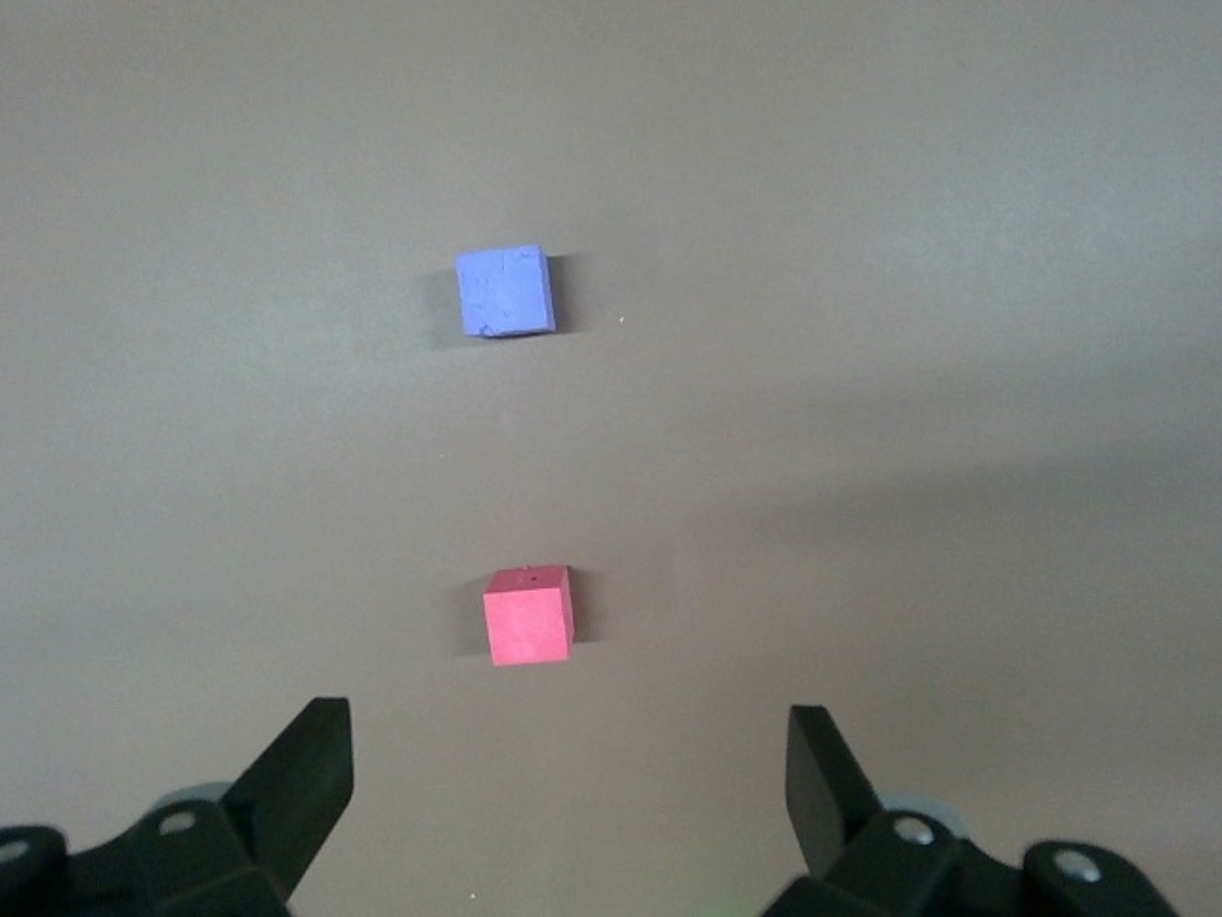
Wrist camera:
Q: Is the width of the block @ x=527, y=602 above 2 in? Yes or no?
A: Yes
